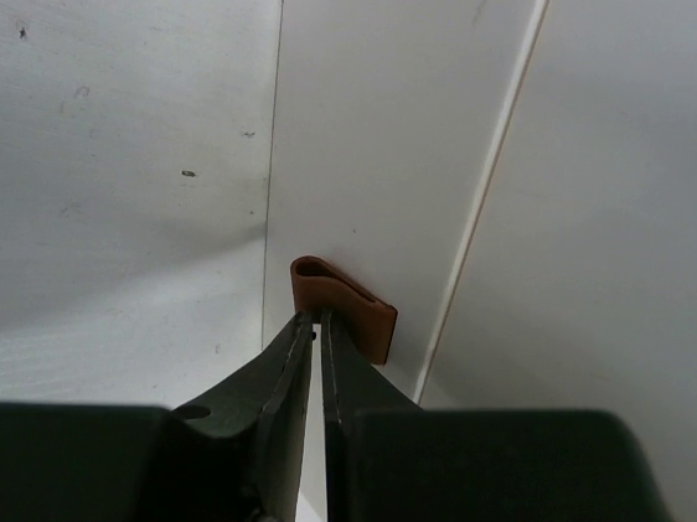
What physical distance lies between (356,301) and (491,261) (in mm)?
43

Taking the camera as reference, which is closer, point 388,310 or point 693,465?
point 693,465

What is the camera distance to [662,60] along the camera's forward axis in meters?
0.072

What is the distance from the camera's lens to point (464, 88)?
98mm

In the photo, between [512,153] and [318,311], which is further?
[318,311]

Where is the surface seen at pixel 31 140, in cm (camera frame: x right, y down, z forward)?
(-7.2, -2.7, 10.9)

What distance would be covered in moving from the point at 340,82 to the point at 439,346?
0.071 meters

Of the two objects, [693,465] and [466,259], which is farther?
[466,259]

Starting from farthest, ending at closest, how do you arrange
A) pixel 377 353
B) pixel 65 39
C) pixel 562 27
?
pixel 377 353, pixel 65 39, pixel 562 27

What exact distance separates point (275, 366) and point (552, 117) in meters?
0.070

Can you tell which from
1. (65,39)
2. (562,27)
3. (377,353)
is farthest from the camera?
(377,353)

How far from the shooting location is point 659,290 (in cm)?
8.0

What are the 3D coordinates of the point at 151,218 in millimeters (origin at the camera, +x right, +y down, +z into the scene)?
(-57, -12, 138)

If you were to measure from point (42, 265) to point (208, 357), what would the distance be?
73 millimetres

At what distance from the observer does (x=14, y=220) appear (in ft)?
0.375

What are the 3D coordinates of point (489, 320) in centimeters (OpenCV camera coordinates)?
(3.1, 1.3, 10.6)

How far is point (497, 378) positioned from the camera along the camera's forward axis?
0.355ft

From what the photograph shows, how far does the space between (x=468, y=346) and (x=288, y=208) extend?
7.3 cm

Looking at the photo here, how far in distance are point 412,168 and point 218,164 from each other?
0.204 feet

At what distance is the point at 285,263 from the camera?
0.539ft

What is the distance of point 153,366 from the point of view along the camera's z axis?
0.166 metres

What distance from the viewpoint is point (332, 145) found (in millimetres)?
131

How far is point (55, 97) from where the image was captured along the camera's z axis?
0.107 meters
